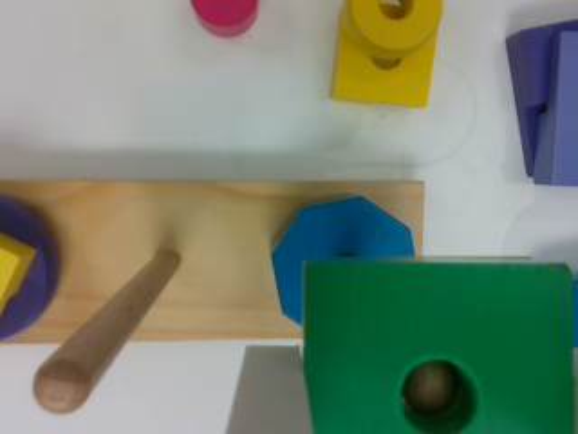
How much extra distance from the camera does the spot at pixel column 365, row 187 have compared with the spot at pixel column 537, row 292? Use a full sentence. Along the optical axis, the spot at pixel column 365, row 187 is offset behind the spot at pixel column 537, row 292 by 18.8 cm.
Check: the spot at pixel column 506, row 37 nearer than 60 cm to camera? yes
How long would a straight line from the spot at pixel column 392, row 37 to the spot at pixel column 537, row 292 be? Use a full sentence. The spot at pixel column 392, row 37 and the spot at pixel column 537, row 292 are 18.8 cm apart.
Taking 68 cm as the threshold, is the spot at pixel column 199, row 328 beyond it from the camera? no
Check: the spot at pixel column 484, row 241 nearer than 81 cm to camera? yes
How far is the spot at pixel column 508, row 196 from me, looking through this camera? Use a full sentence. As far as I can tell, the spot at pixel column 508, row 196 is 32.2 cm from the camera.
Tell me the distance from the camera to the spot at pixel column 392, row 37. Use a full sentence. Seen from the camera, the spot at pixel column 392, row 37 lies at a depth of 27.0 cm.
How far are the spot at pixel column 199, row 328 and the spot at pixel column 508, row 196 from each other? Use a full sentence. Taking depth into account, the spot at pixel column 199, row 328 and the spot at pixel column 508, row 196 are 19.1 cm apart.
